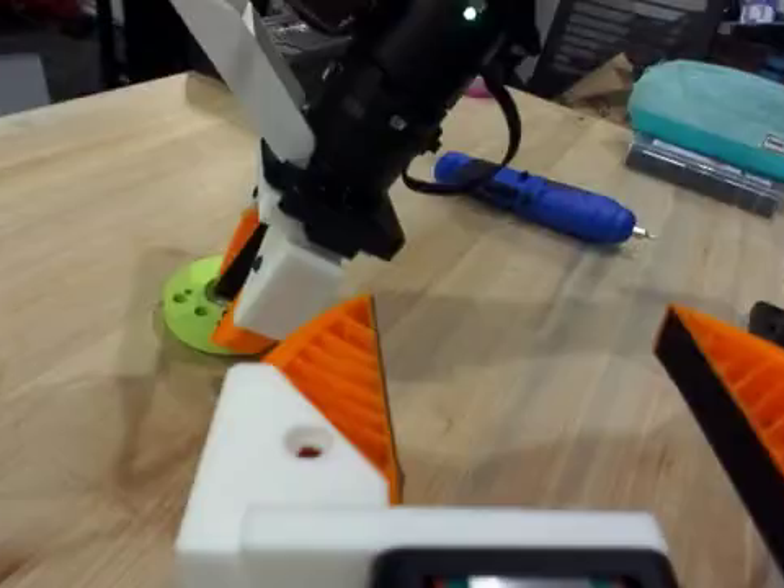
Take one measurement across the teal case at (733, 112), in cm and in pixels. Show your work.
Physical size: about 11.1 cm
Edge pixels: (717, 158), (747, 73)
Size in pixels = sqrt((747 - 717)^2 + (158 - 73)^2) = 90 px
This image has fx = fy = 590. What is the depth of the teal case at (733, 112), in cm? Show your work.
Depth = focal length * physical size / size in pixels = 590 * 11.1 / 90 = 72.8 cm
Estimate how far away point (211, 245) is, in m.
0.476
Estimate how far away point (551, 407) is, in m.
0.401
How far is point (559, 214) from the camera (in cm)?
58.0
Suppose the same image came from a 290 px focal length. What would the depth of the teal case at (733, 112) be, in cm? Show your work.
Depth = focal length * physical size / size in pixels = 290 * 11.1 / 90 = 35.8 cm
